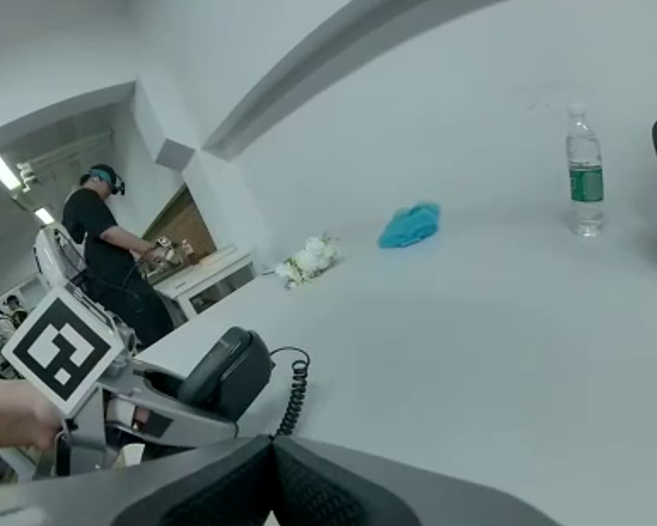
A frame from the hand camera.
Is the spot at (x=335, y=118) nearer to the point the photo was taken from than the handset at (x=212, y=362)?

Nope

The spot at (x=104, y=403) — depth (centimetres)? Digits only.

12.0

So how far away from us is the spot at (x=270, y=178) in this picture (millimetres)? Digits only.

1480

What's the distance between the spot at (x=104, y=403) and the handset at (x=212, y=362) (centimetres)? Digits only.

9.6

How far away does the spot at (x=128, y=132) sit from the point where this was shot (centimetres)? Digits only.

239.4

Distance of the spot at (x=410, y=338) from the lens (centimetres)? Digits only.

32.0

